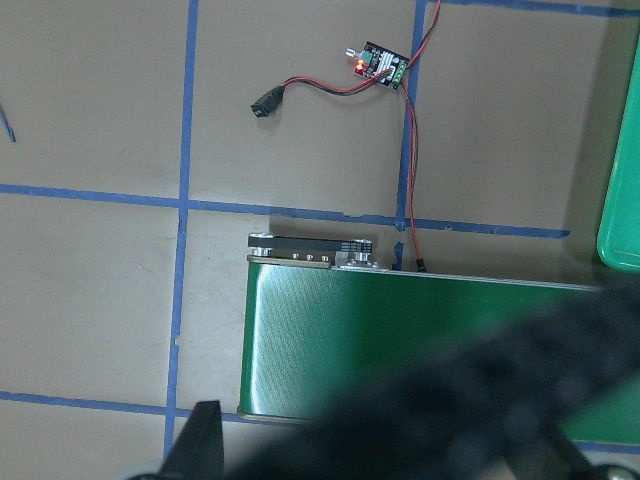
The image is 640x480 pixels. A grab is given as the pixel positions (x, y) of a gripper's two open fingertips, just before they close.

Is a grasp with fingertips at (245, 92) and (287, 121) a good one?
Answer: Yes

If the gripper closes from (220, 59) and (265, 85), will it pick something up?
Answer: No

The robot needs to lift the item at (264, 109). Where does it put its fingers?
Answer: [[254, 91], [284, 112]]

